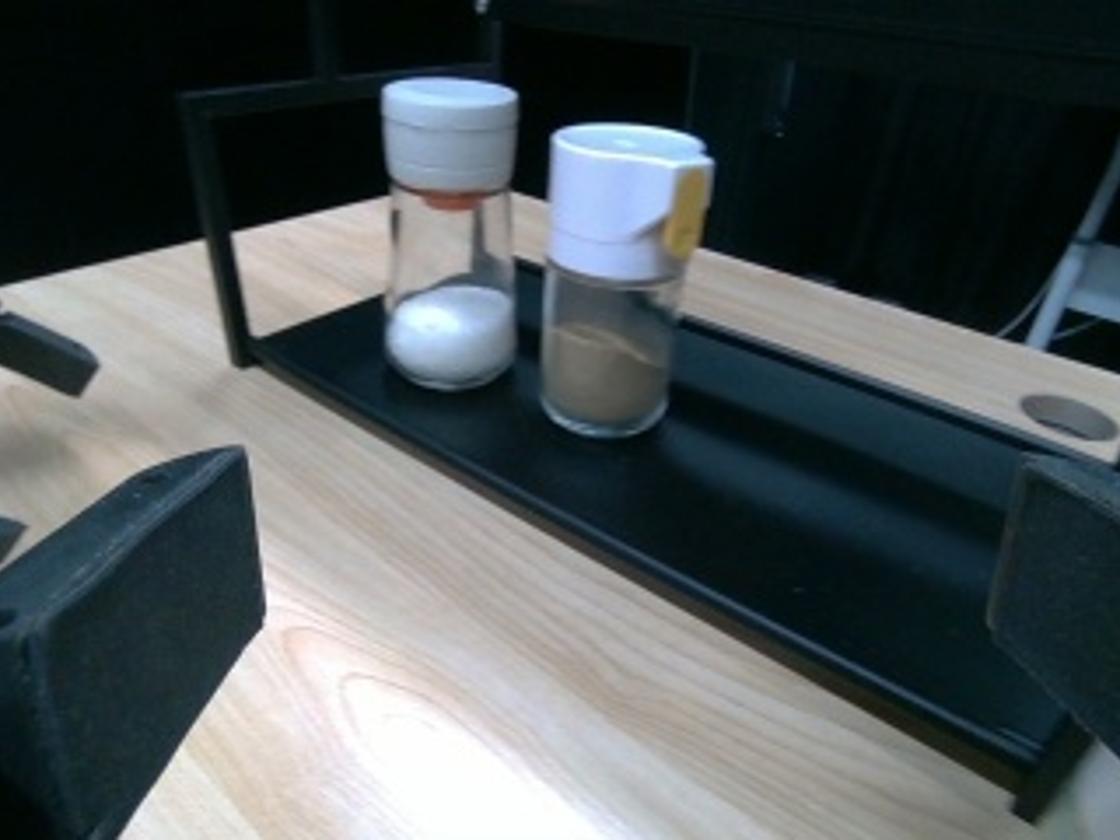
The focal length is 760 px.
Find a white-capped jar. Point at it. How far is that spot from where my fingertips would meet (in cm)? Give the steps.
Where the fingertips would meet: at (614, 478), depth ~ 11.2 cm
White-capped jar: at (449, 117), depth ~ 30.4 cm
Forward = object depth - fingertip depth = 30.4 - 11.2 = 19.2 cm
Right of the fingertips ~ -5.1 cm
Down from the fingertips ~ -13.1 cm
Total distance = sqrt(forward**2 + right**2 + down**2) = sqrt(19.2**2 + (-5.1)**2 + (-13.1)**2) = 23.8 cm
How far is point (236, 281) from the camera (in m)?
0.381
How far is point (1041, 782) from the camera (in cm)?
20.6
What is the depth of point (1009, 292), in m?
1.843
